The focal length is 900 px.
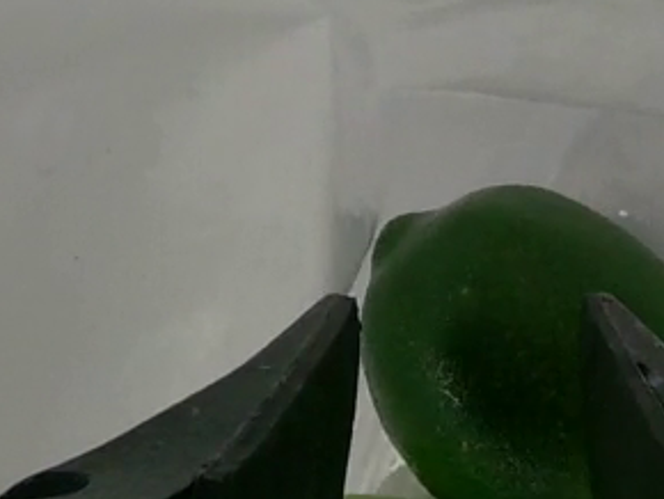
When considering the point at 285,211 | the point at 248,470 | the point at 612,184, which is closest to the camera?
the point at 248,470

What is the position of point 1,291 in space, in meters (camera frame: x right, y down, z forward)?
(-0.105, 0.013, 0.312)

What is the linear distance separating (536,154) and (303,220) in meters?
0.070

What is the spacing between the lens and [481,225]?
0.179 metres

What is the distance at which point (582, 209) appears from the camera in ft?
0.609

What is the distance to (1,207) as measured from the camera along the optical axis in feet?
1.044

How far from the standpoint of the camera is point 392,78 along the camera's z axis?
0.826 feet

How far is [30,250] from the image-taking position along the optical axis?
308 mm

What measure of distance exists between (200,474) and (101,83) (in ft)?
0.802

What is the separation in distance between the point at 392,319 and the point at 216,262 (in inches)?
4.08

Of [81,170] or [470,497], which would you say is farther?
[81,170]

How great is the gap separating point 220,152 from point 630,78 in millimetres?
124

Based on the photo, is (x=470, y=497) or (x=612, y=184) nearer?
(x=470, y=497)

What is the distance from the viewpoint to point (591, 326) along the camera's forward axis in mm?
131

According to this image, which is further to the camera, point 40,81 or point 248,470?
point 40,81

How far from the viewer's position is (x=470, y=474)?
0.170 m

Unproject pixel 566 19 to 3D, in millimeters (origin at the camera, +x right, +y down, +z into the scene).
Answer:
(62, -61, 228)

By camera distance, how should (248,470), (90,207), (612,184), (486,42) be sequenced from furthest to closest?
1. (90,207)
2. (486,42)
3. (612,184)
4. (248,470)

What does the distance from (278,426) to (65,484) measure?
2.1 cm

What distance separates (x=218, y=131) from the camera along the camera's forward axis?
0.914 ft

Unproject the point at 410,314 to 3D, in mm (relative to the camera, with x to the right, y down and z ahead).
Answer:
(16, 13, 176)

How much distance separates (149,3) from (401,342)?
174mm

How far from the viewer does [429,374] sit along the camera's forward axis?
17.2cm
